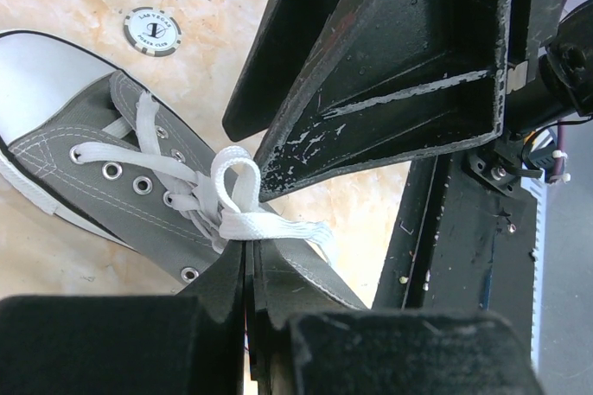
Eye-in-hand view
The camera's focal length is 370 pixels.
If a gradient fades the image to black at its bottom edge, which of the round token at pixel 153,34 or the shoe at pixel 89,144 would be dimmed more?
the shoe
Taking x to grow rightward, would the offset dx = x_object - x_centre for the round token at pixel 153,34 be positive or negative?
negative
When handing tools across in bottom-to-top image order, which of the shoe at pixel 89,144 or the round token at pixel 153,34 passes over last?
the round token
